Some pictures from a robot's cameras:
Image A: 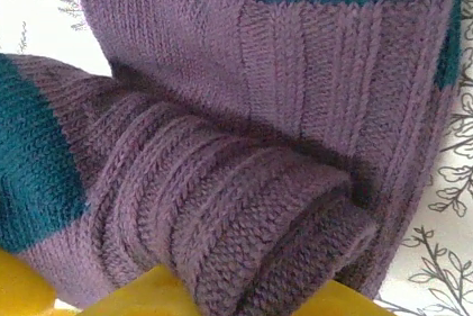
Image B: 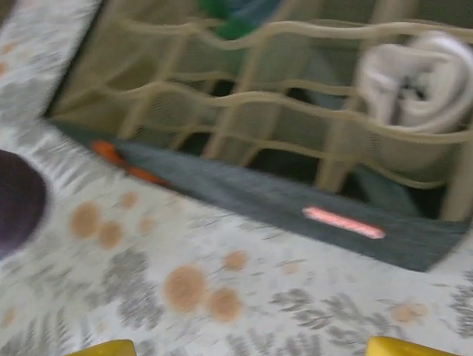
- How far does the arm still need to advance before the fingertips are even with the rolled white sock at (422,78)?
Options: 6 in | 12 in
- 6 in
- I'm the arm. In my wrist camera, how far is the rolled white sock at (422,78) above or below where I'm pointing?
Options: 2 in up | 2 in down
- 2 in up
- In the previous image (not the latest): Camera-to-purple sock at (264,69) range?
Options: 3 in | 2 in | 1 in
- 3 in
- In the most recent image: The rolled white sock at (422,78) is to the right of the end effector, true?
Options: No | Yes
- Yes
